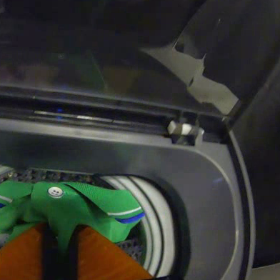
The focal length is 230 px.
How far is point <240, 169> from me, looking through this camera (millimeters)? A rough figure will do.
~254 mm

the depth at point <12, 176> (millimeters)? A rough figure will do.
~218 mm

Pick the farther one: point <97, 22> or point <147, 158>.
Point <147, 158>

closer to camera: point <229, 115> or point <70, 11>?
Point <70, 11>

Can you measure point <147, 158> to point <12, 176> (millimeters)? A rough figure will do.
~145 mm

